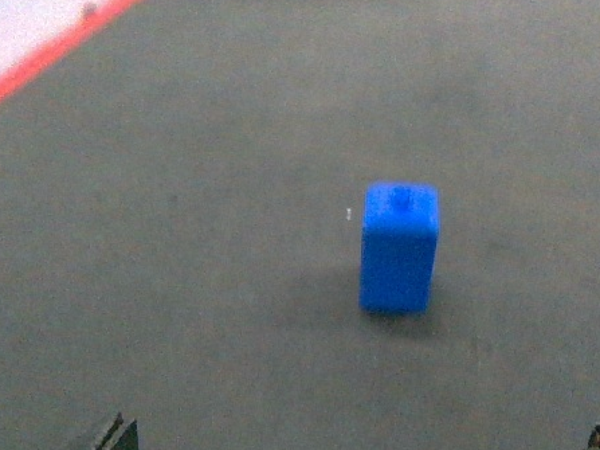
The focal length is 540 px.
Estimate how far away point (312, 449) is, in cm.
29.3
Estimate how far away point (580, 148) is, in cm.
51.4
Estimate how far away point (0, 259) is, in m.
0.423
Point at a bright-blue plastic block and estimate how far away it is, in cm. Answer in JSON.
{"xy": [400, 247], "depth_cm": 32.1}
